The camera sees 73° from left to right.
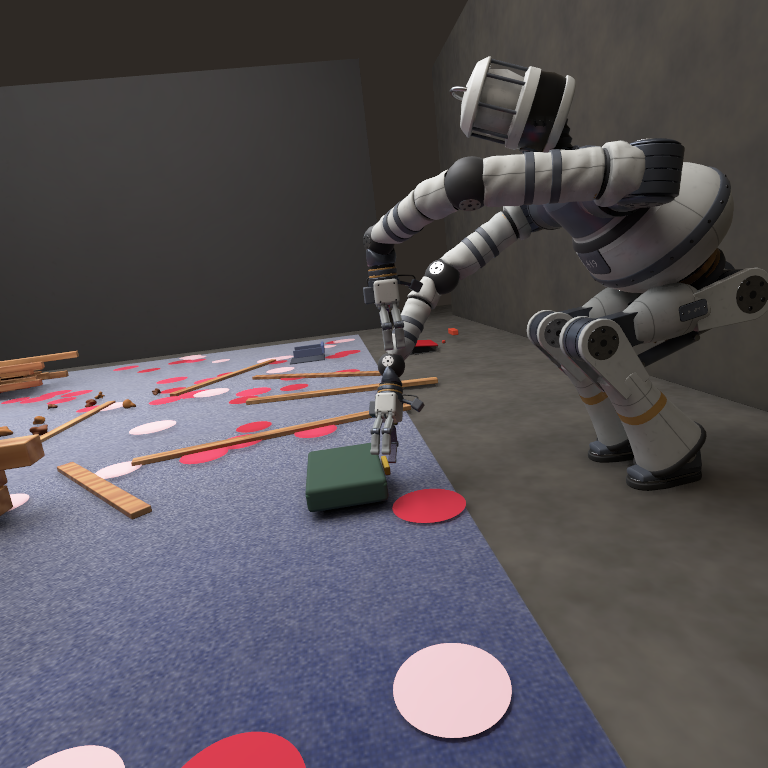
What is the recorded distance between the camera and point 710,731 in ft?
1.843

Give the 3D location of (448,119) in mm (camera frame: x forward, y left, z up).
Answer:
(4269, -537, 2201)

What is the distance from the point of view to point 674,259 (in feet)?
3.199

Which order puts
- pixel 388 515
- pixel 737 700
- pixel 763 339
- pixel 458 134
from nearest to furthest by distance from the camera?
pixel 737 700 → pixel 388 515 → pixel 763 339 → pixel 458 134

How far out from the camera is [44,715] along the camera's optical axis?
676 millimetres

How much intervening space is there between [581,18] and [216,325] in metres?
3.420

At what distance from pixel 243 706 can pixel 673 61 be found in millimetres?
2095

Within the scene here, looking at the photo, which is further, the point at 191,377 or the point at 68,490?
the point at 191,377

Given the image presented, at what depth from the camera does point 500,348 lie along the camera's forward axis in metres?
2.967

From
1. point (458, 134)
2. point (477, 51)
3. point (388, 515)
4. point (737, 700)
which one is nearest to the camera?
point (737, 700)

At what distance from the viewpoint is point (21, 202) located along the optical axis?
4.099m

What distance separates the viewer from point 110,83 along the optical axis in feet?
13.128

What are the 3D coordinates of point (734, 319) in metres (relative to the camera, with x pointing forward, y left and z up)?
(1.043, -0.712, 0.131)

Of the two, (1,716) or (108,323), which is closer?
(1,716)

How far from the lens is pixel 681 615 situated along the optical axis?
737mm

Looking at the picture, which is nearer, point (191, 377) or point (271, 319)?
point (191, 377)

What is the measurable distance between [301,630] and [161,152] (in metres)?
4.375

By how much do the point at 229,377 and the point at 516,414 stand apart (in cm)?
182.5

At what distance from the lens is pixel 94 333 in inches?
172.04

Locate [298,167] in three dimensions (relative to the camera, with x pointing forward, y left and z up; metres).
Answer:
(4.289, 0.715, 1.810)

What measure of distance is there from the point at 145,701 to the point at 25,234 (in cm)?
462.4

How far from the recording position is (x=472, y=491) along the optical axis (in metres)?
1.203

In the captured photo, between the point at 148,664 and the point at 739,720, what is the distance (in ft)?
2.492
